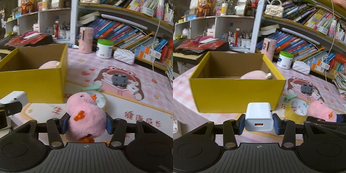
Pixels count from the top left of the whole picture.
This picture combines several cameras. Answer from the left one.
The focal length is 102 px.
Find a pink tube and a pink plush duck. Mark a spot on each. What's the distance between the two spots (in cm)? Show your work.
Pink tube: at (86, 40), depth ≈ 54.8 cm
Pink plush duck: at (85, 115), depth ≈ 10.5 cm
Offset in the image plane ≈ 32.1 cm
Depth offset = 54.8 - 10.5 = 44.3 cm
Straight-line distance = √(offset in the image plane² + depth offset²) = √(32.1² + 44.3²) = 54.7 cm
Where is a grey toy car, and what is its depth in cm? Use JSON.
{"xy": [119, 79], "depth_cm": 36.7}
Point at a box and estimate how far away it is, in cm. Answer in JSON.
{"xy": [27, 84], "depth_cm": 23.5}
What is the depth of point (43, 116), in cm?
25.6
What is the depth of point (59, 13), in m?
0.83
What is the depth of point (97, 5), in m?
0.47
